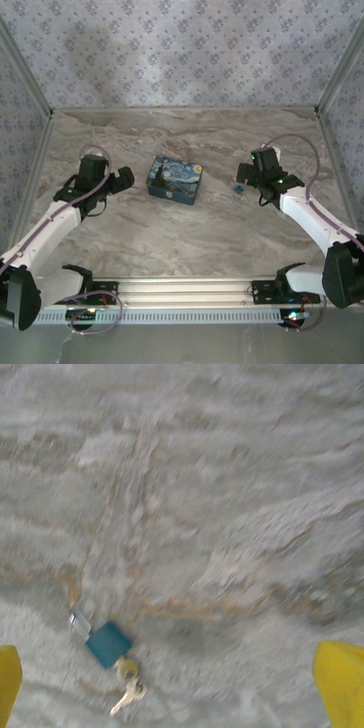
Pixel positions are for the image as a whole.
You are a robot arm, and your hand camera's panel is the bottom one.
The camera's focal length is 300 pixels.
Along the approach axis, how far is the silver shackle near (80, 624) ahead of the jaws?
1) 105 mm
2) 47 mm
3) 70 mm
1) 105 mm
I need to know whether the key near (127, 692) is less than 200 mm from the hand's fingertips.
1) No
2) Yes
2) Yes
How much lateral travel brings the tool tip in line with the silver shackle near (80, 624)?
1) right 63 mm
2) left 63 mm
2) left 63 mm
